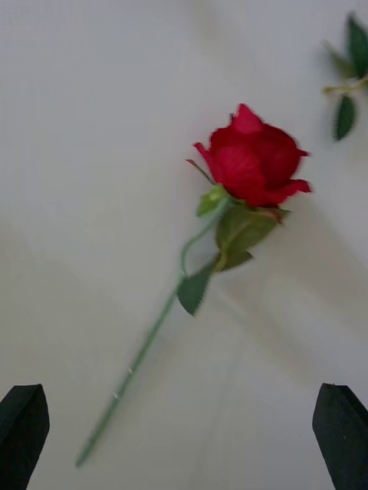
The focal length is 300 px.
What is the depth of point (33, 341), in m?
0.243
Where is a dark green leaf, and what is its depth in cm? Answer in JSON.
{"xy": [356, 38], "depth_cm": 28.2}
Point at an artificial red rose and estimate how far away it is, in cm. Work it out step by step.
Location: (249, 158)
Endpoints: (222, 127), (290, 195)
Apparent size = sqrt((290 - 222)^2 + (195 - 127)^2) = 96 px
Real size ≈ 6.8 cm
Depth = focal length * real size / apparent size = 300 * 6.8 / 96 = 21.2 cm
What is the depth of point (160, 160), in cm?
25.0
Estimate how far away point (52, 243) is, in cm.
23.5
